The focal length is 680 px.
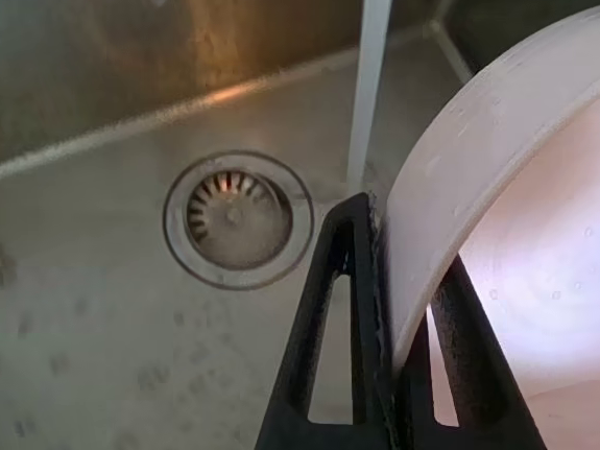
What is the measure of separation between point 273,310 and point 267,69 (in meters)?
0.20

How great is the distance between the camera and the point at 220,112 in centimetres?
55.3

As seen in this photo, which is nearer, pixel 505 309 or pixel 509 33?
pixel 505 309

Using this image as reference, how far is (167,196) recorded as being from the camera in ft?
1.73

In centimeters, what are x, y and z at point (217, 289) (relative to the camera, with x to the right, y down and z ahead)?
(-6.1, 4.8, 50.6)

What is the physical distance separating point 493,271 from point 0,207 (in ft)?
1.41

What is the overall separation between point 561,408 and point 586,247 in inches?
1.90

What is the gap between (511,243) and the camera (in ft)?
0.60

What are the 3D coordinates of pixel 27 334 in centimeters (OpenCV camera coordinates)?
(-19.5, 7.9, 48.5)

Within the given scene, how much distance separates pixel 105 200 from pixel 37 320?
0.10 m

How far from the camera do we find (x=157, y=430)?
0.47 meters

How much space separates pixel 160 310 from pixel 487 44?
325mm

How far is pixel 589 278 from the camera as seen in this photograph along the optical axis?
190 millimetres

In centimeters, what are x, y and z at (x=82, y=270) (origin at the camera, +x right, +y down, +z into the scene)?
(-16.0, 3.4, 50.3)

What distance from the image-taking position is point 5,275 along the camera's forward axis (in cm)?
49.7

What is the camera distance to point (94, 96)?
49.7cm

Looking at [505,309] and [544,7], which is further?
[544,7]

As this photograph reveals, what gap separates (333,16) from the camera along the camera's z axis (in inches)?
20.73

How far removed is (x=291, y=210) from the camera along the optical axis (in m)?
0.53

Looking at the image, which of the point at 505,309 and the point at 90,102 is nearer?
the point at 505,309

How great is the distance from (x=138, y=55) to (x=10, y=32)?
8.9 cm
